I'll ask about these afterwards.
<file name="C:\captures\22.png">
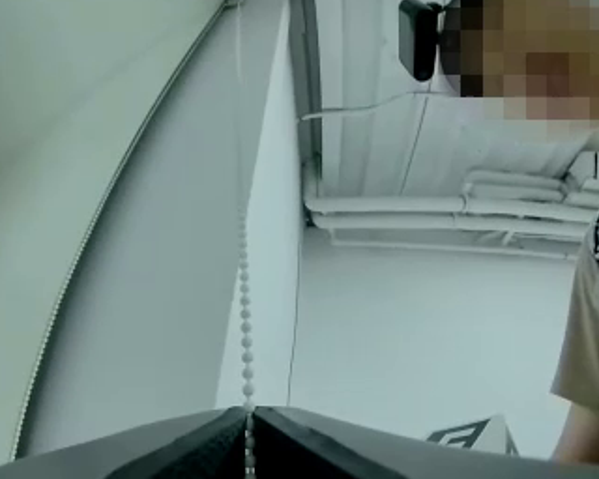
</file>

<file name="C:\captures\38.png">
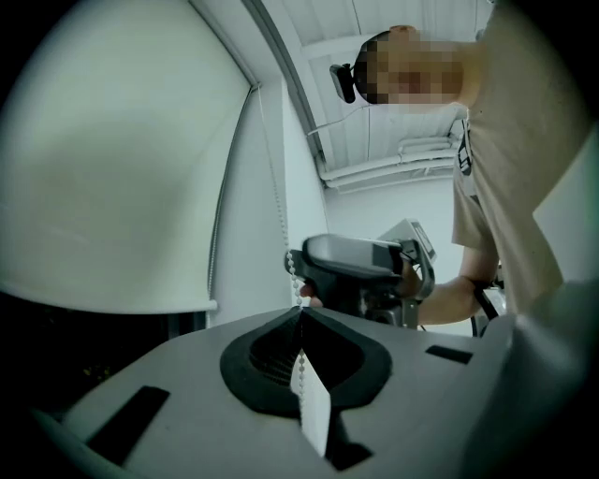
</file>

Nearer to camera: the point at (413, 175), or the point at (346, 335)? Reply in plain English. Of the point at (346, 335) and the point at (413, 175), the one nearer the lens is the point at (346, 335).
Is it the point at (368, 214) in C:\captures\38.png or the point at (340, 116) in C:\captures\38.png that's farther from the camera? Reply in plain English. Of the point at (368, 214) in C:\captures\38.png and the point at (340, 116) in C:\captures\38.png, the camera is farther from the point at (368, 214) in C:\captures\38.png.
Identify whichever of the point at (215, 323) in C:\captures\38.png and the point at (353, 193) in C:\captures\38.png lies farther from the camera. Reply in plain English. Between the point at (353, 193) in C:\captures\38.png and the point at (215, 323) in C:\captures\38.png, the one that lies farther from the camera is the point at (353, 193) in C:\captures\38.png.
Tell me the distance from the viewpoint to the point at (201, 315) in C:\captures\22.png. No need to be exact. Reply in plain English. Looking through the camera, the point at (201, 315) in C:\captures\22.png is about 25 cm away.
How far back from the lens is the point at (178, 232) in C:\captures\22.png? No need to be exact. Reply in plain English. The point at (178, 232) in C:\captures\22.png lies at roughly 31 cm from the camera.
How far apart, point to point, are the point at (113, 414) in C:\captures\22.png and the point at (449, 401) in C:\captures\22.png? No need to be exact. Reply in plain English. The straight-line distance between the point at (113, 414) in C:\captures\22.png and the point at (449, 401) in C:\captures\22.png is 192 cm.
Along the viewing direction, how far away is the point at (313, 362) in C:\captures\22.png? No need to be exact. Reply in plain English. The distance from the camera to the point at (313, 362) in C:\captures\22.png is 166 cm.
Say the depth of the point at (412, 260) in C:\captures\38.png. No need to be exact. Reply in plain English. The point at (412, 260) in C:\captures\38.png sits 13 cm from the camera.
